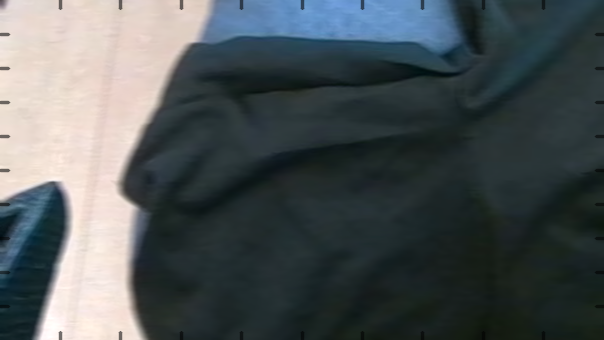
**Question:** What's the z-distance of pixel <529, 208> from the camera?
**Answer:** ~305 millimeters

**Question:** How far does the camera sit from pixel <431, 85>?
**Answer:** ~299 millimeters

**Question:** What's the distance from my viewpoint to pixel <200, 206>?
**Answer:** ~326 millimeters

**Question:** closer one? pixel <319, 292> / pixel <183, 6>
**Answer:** Pixel <319, 292>

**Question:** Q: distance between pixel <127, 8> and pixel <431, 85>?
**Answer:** ~942 millimeters

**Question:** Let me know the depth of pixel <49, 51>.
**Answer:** ~1138 millimeters

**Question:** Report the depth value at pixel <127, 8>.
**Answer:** ~1162 millimeters

